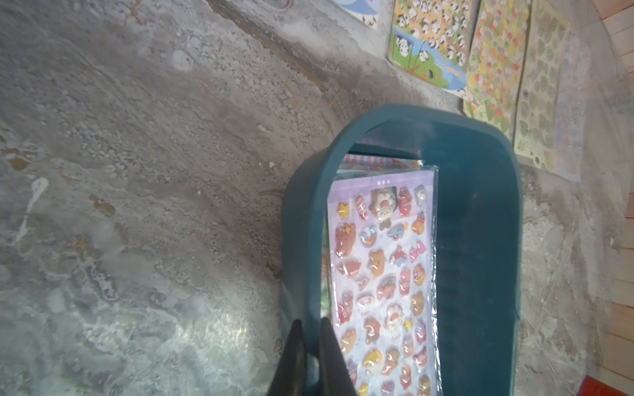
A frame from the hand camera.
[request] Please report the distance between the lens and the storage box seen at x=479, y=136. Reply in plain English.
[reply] I'd estimate 123mm.
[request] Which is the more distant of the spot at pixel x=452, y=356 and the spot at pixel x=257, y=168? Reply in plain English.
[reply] the spot at pixel x=452, y=356
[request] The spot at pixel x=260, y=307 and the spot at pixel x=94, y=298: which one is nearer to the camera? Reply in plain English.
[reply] The spot at pixel x=94, y=298 is closer to the camera.
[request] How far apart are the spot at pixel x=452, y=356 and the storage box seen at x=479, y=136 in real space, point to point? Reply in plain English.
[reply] The distance is about 148mm.
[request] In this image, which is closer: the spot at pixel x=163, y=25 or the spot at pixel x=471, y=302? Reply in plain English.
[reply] The spot at pixel x=163, y=25, it seems.
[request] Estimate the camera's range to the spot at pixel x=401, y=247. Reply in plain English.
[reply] Depth: 148mm.
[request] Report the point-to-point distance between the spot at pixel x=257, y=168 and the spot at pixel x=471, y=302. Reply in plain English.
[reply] The distance is about 172mm.
